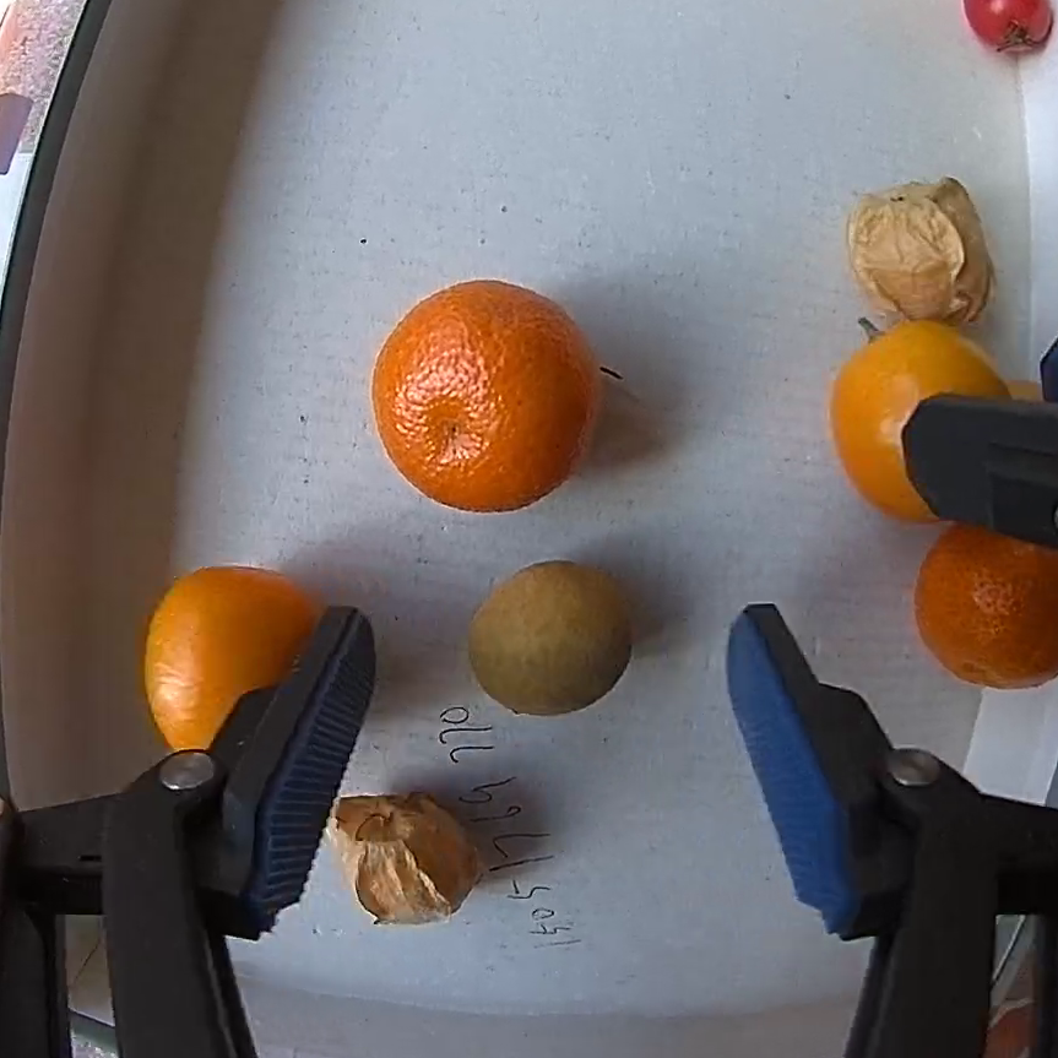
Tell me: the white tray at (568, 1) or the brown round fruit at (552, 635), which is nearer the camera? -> The brown round fruit.
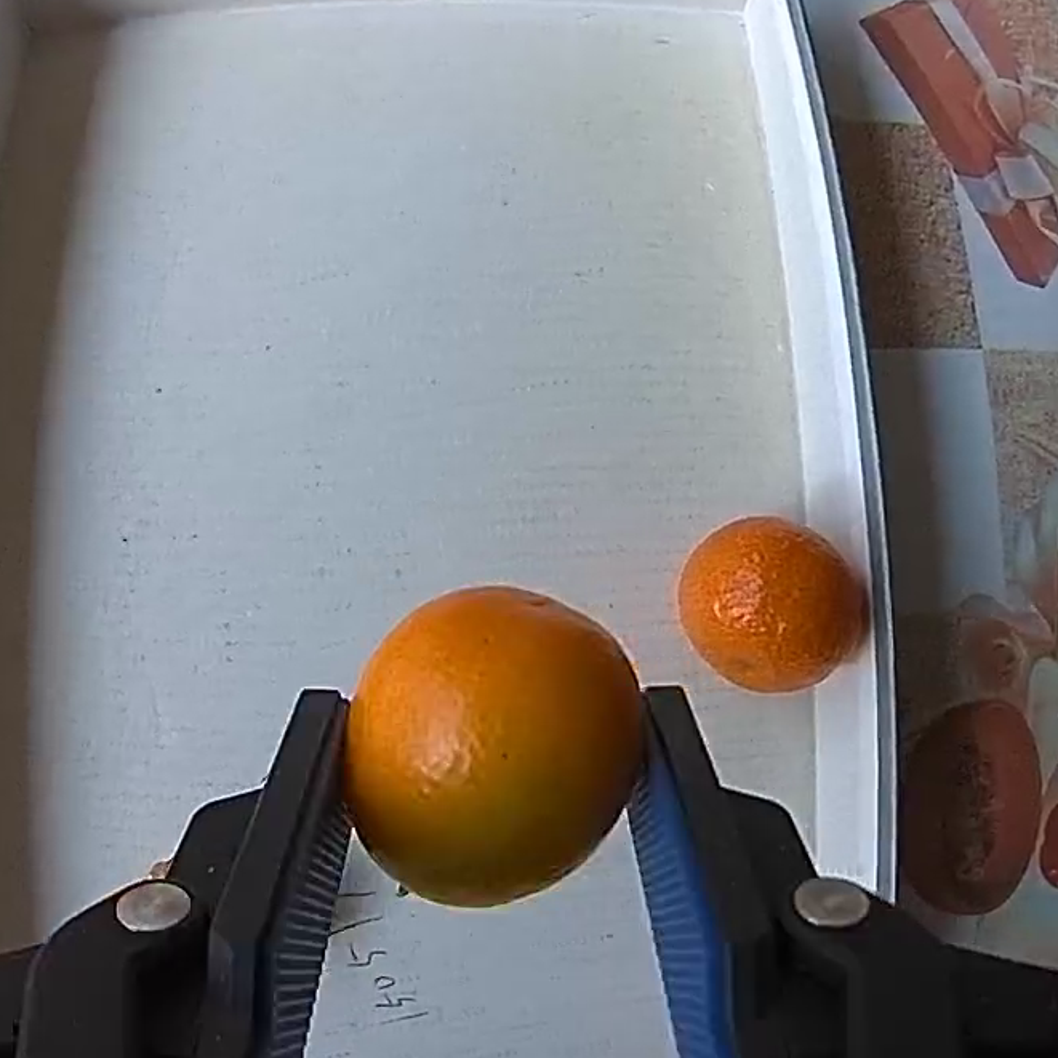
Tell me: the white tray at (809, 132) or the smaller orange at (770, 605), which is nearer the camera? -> The smaller orange.
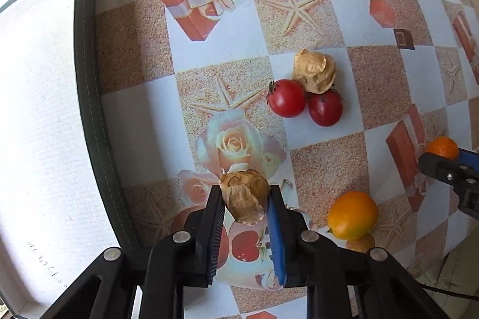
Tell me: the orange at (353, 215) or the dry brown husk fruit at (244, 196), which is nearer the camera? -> The dry brown husk fruit.
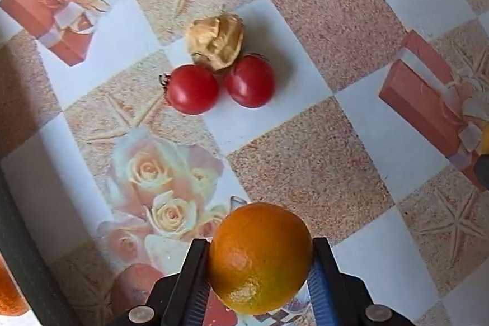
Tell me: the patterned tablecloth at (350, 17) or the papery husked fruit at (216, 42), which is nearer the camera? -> The papery husked fruit.
